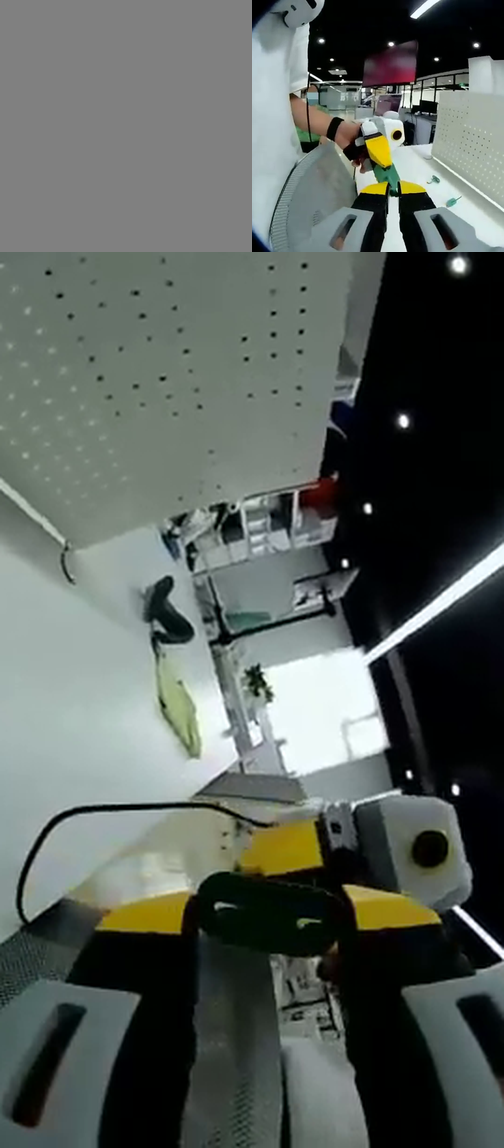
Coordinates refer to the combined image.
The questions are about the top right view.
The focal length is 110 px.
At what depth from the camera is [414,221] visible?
0.143 feet

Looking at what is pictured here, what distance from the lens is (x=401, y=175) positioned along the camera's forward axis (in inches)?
16.51

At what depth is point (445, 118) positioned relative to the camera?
0.47m

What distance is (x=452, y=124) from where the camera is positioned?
425mm

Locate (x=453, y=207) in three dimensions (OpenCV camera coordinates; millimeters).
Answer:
(224, 257, 214)

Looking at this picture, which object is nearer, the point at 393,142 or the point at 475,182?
the point at 393,142

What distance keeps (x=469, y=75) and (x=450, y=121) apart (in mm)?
2684

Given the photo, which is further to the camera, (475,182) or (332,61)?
(332,61)

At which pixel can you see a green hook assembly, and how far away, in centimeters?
(387, 175), 11.0 centimeters

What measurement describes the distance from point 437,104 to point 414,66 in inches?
107.02

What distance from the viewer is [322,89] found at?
16.808ft

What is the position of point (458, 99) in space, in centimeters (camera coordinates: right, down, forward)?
(34.6, -12.2, 38.2)

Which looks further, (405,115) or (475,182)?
(405,115)

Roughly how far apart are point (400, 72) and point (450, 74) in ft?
12.74

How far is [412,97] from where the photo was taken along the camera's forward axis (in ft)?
18.78

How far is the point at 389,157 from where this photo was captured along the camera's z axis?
0.362 ft

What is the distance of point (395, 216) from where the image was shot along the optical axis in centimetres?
22.2

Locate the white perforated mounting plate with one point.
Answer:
(496, 142)

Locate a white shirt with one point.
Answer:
[260,131]

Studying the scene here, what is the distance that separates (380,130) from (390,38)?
3.22 metres
